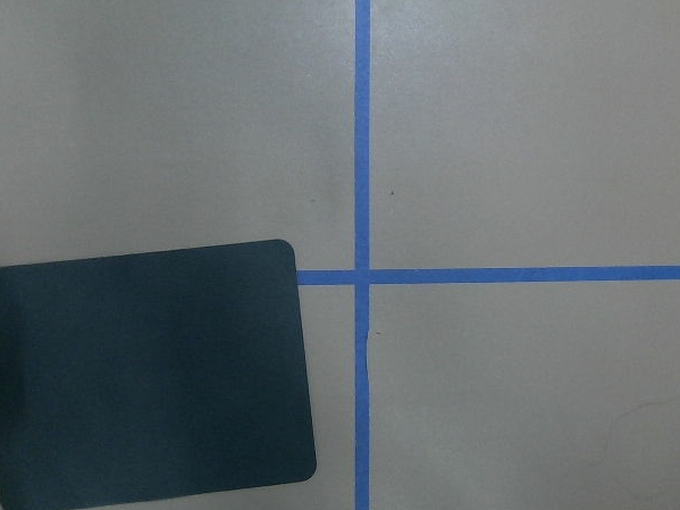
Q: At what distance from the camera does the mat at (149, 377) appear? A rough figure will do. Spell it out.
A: Thirty-five centimetres.
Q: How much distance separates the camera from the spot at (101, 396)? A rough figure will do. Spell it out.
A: Thirty-five centimetres.
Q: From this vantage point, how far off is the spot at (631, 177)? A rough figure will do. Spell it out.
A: Thirty-seven centimetres.
